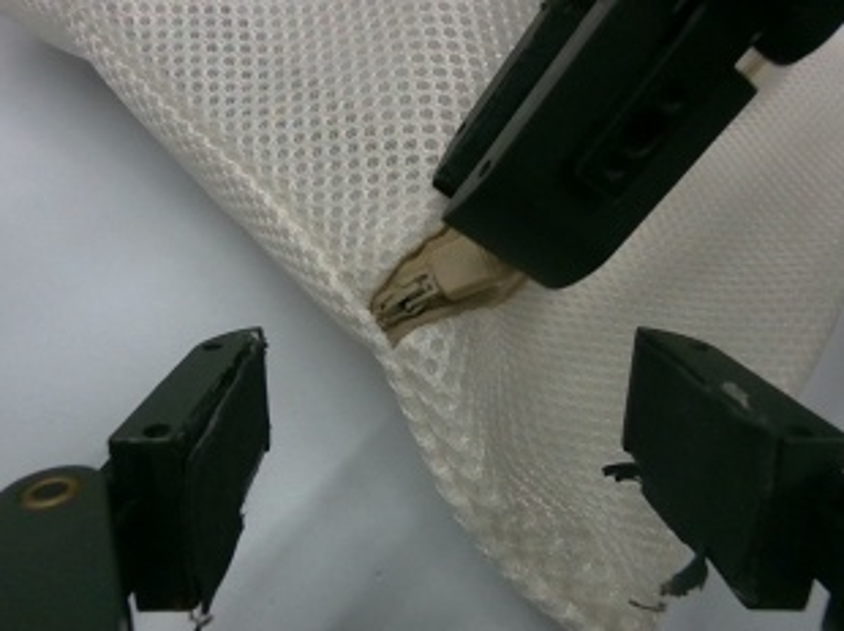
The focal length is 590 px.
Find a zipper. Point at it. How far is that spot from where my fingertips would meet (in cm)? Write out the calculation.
Where the fingertips would meet: pixel (453, 365), depth ≈ 11.4 cm
Zipper: pixel (447, 278), depth ≈ 10.7 cm
Ahead = object depth - fingertip depth = 10.7 - 11.4 = -0.7 cm
Right of the fingertips ≈ -0.2 cm
Down from the fingertips ≈ -1.6 cm
Distance = √(ahead² + right² + down²) = √((-0.7)² + (-0.2)² + (-1.6)²) = 1.8 cm
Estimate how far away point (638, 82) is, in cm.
8.0
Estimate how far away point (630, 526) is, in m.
0.108
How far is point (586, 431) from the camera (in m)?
0.126
